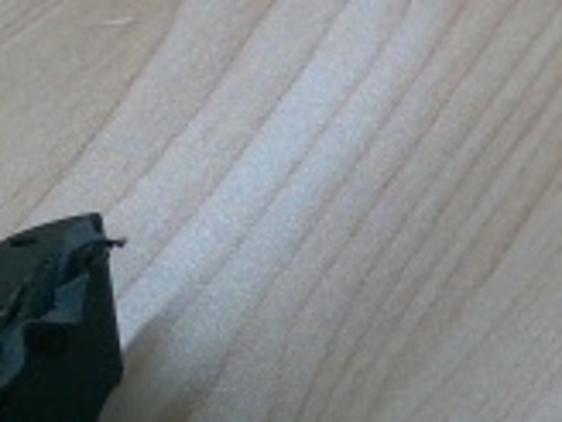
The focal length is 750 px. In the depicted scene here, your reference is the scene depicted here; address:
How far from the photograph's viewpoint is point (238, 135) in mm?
118

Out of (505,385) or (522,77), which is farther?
(522,77)

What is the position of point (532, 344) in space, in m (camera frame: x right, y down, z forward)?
(0.034, 0.018, 0.098)

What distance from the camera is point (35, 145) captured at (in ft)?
0.395

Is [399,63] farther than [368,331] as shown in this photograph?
Yes

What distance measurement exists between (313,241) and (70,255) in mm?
37

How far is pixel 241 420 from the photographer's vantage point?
0.096 m

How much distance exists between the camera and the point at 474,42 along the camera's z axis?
0.407 feet

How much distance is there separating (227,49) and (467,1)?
0.042 meters

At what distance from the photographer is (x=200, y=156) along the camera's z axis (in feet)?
0.384

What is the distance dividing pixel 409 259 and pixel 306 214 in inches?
0.65

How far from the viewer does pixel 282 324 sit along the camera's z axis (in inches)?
4.04

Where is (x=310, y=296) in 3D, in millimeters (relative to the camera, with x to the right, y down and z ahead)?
(4, 12, 104)

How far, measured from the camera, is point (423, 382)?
0.317 feet

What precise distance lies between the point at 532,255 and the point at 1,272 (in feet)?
0.228

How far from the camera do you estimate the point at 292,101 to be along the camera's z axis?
0.397ft

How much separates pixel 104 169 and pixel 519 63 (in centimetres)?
6.8

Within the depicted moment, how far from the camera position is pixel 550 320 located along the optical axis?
9.9cm

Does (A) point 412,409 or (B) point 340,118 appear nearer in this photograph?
(A) point 412,409

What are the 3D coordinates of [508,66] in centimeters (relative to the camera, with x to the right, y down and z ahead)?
(3.8, -2.4, 12.1)

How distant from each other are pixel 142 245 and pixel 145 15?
0.144 feet
